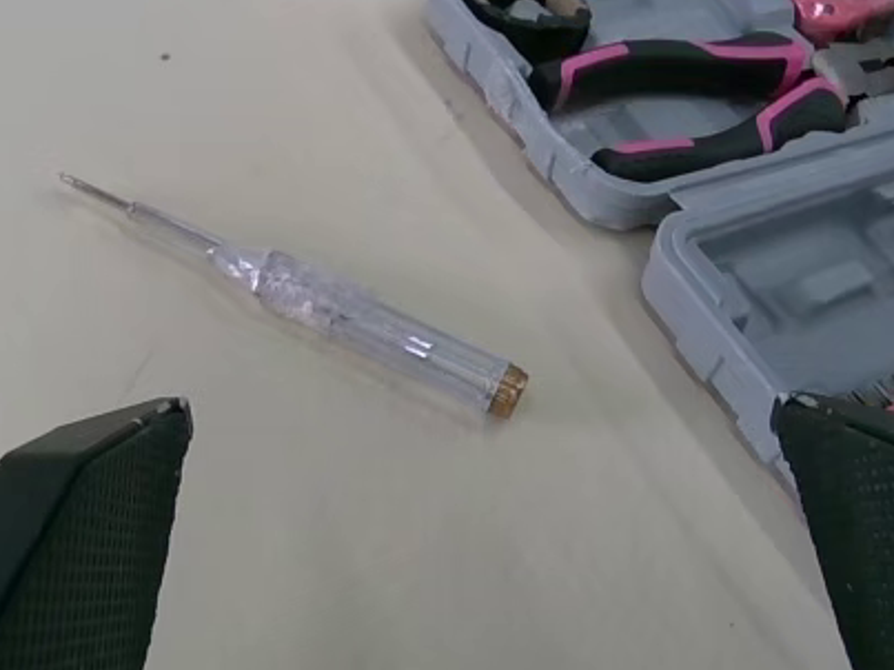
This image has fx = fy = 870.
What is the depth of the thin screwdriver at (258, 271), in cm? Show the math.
Actual size ≈ 13.3 cm
Edge pixels: (61, 178), (520, 395)
Size in pixels = √((520 - 61)² + (395 - 178)²) = 508 px
Distance = focal length · actual size / size in pixels = 870 · 13.3 / 508 = 22.8 cm
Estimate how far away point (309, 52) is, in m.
0.276
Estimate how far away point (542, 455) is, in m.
0.203
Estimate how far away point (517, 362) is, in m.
0.217
